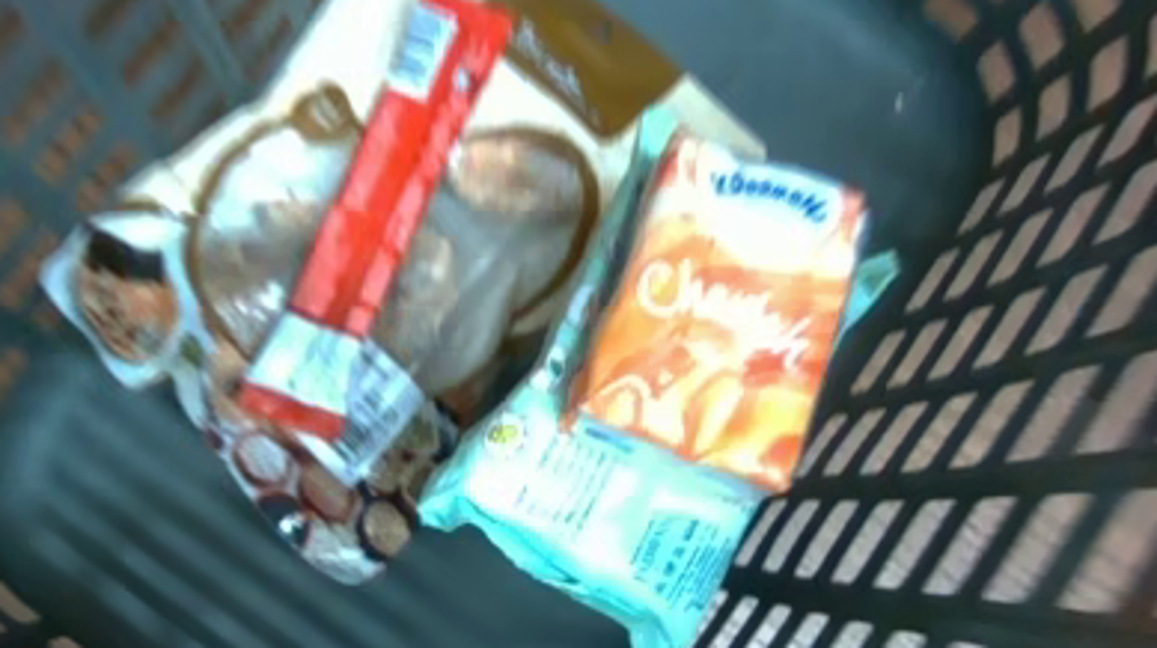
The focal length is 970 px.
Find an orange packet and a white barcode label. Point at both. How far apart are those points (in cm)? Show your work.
Orange packet: pixel (706, 361), depth ≈ 21.6 cm
White barcode label: pixel (429, 31), depth ≈ 31.7 cm
Gap across the image ≈ 13.8 cm
Depth gap = 31.7 - 21.6 = 10.1 cm
Distance = sqrt(gap across the image^2 + depth gap^2) = sqrt(13.8^2 + 10.1^2) = 17.1 cm
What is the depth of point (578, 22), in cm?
35.1
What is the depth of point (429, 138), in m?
0.315
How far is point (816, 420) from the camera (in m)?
0.342
